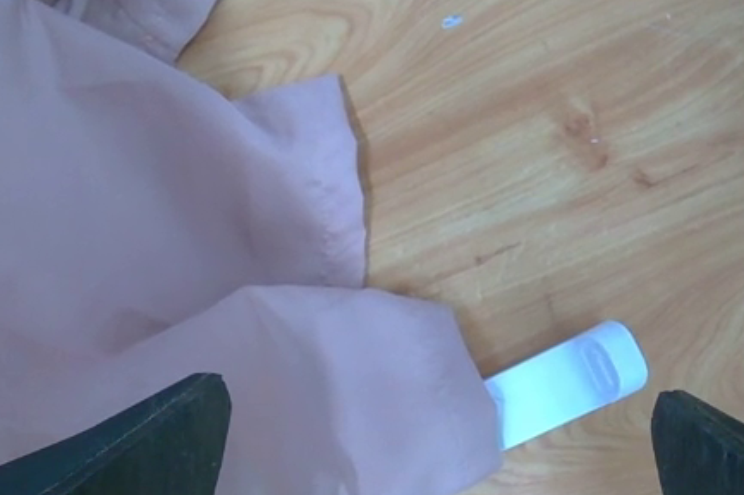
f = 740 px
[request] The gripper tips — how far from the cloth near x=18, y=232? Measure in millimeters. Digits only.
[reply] 226
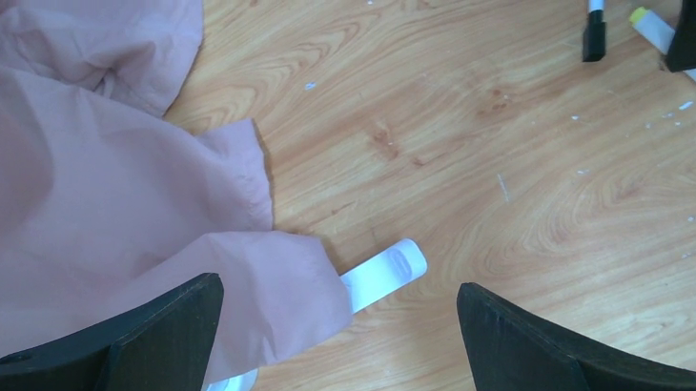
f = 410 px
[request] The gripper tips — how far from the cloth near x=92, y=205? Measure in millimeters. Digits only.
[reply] 251
